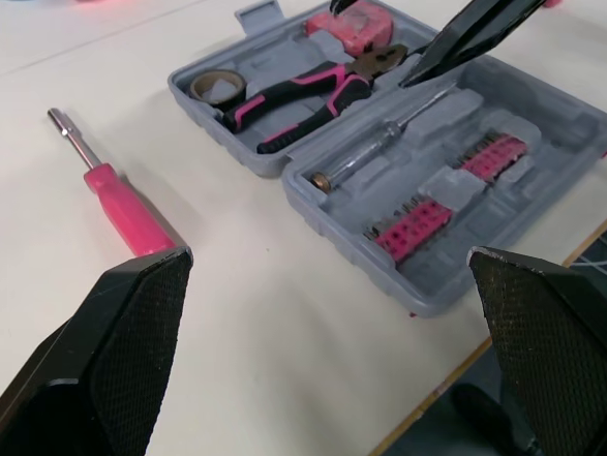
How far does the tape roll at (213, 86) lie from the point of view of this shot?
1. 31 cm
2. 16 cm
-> 1
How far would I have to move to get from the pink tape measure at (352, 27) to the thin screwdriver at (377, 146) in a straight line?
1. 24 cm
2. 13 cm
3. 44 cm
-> 2
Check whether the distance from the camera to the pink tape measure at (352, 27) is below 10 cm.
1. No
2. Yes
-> 1
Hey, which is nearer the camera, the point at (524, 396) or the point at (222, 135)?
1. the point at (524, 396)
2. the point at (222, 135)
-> 1
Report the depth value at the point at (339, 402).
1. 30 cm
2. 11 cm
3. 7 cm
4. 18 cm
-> 4
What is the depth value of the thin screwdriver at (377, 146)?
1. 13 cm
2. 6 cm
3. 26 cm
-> 3
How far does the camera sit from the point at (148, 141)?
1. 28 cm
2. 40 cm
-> 1
